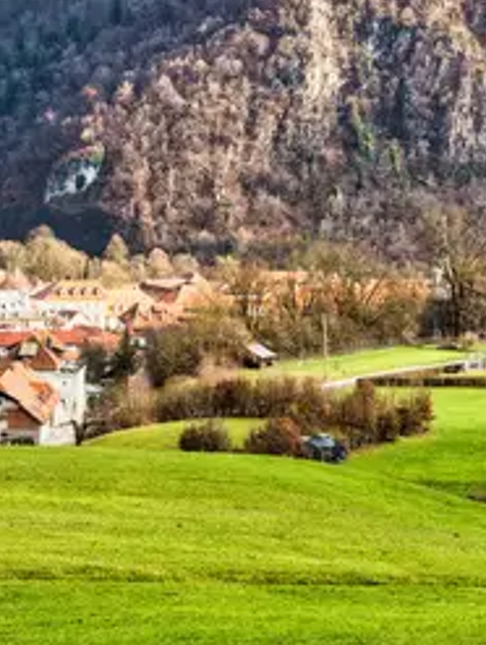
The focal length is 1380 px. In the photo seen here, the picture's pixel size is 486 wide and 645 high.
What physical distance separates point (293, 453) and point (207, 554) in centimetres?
3413

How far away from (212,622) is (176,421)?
53842mm

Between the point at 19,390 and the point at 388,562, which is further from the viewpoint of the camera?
the point at 19,390

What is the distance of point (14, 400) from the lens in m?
73.2

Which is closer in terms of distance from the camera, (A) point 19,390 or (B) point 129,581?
(B) point 129,581

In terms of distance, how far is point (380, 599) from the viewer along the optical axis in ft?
99.3

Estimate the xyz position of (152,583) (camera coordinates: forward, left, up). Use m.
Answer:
(30.66, 1.98, -5.70)

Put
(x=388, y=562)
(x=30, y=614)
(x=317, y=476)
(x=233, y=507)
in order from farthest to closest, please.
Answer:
(x=317, y=476), (x=233, y=507), (x=388, y=562), (x=30, y=614)

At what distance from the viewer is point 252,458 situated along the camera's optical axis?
2223 inches

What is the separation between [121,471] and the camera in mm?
48462

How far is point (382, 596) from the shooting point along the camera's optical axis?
101ft

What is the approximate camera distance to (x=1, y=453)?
52649mm

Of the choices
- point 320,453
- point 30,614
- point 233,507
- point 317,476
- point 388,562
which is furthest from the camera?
point 320,453

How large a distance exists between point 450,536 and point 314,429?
31866mm

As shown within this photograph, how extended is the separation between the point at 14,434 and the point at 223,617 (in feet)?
161

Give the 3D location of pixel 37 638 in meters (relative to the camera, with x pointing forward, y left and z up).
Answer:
(24.21, 3.54, -5.44)

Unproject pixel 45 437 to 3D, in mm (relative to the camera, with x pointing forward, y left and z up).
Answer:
(77822, 11068, -6428)

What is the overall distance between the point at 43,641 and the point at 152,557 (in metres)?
9.67

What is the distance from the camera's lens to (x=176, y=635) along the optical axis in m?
24.1

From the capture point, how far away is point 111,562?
106 ft

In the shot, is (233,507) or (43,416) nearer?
(233,507)

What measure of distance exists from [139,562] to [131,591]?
11.5 ft

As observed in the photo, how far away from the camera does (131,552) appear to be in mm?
34048
